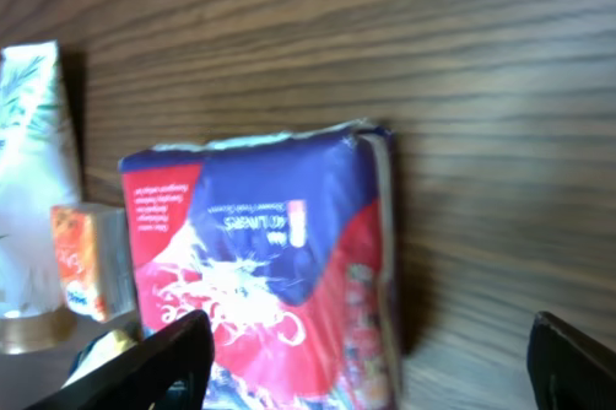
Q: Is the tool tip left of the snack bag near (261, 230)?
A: Nope.
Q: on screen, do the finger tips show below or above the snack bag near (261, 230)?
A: Below.
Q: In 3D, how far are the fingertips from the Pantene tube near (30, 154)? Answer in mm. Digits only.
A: 278
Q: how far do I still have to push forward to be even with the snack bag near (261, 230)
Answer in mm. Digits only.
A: 59
